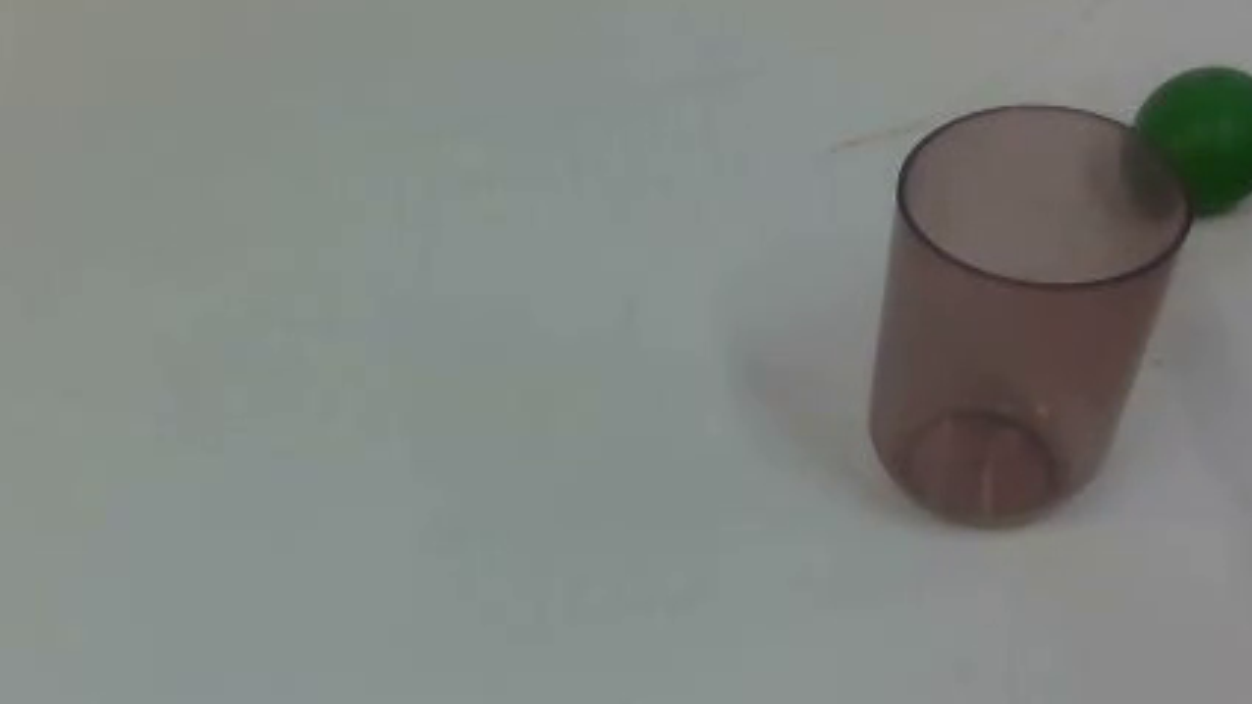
Input: What's the actual width across the cup?
Output: Maybe 7 centimeters.
Input: Quick question, how long is the cup?
Output: Somewhere around 11 centimeters.
